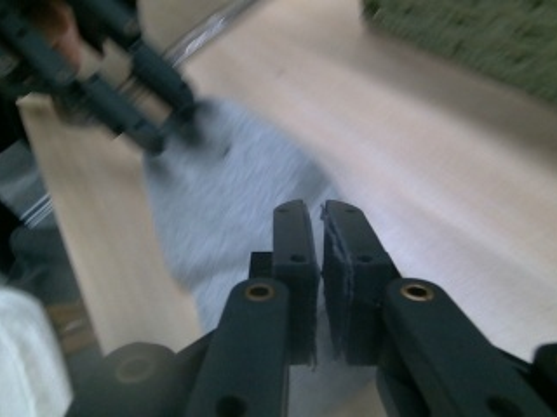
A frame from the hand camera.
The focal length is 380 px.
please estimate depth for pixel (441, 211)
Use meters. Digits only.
0.140

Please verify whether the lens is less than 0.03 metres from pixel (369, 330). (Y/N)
N

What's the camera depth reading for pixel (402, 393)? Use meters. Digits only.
0.066

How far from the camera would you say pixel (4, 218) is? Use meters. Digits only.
0.423

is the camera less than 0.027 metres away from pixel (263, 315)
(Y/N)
N

